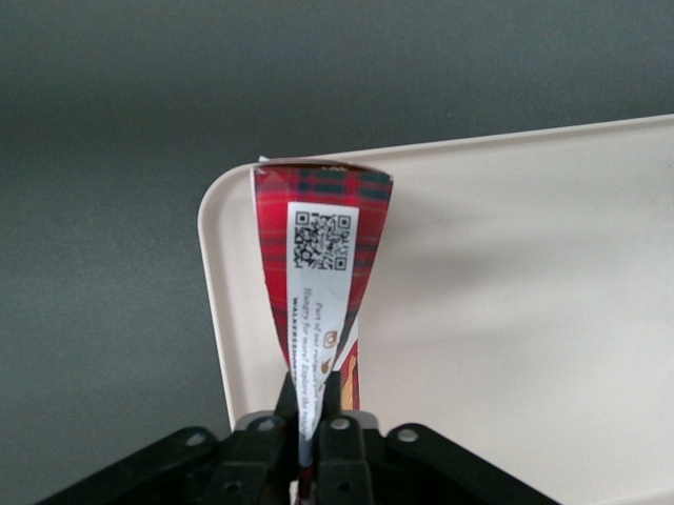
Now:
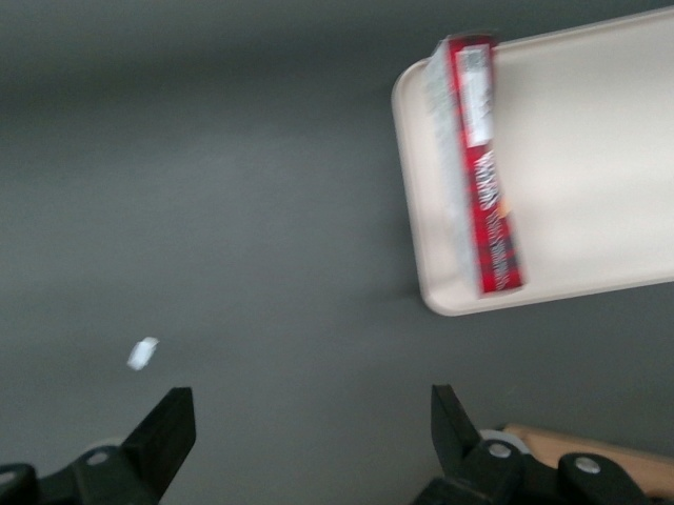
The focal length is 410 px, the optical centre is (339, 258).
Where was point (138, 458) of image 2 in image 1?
on the gripper
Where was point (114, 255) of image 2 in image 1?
out of view
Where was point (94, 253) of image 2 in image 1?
out of view
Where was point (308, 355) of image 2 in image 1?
out of view
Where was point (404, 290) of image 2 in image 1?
out of view
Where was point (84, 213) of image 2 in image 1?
out of view
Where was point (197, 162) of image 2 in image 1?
out of view
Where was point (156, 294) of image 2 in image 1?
out of view
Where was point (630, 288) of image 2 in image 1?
out of view
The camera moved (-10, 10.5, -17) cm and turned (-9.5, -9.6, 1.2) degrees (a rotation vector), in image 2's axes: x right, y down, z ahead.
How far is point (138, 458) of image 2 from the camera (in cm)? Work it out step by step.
Same point in image 1: it moves with the camera, so can't triangulate
Depth ≈ 11.1 cm
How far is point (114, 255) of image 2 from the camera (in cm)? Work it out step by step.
Same point in image 1: out of view, so can't triangulate
Depth ≈ 46.6 cm
